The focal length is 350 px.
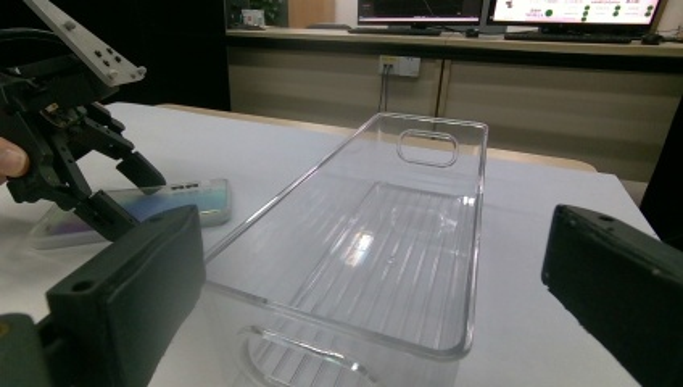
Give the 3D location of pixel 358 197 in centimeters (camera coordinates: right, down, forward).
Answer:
(1.6, 0.3, 31.1)

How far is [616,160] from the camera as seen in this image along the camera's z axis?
134.5cm

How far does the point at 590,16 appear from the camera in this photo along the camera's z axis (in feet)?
4.54

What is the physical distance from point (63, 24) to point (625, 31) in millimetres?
1799

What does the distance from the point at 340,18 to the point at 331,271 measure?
2575mm

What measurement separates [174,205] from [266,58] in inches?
58.83

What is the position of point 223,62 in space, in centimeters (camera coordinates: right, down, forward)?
(-47.2, -53.3, 140.4)

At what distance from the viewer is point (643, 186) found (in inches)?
52.34

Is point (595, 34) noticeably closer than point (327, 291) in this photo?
No

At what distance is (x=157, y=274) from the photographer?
0.220 ft

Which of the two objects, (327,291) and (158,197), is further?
(158,197)

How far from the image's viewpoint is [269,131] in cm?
51.4

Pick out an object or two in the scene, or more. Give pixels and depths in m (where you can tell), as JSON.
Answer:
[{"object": "empty tray", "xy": [387, 242], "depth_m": 0.271}, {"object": "case", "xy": [189, 199]}]

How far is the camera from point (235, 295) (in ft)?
0.39

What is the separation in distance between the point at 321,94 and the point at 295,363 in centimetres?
154.8

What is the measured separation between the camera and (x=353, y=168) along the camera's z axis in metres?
0.28

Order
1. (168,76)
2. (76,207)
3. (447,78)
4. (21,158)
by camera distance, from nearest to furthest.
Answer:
(21,158) → (76,207) → (168,76) → (447,78)

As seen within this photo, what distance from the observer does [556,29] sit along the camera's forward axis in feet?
4.78
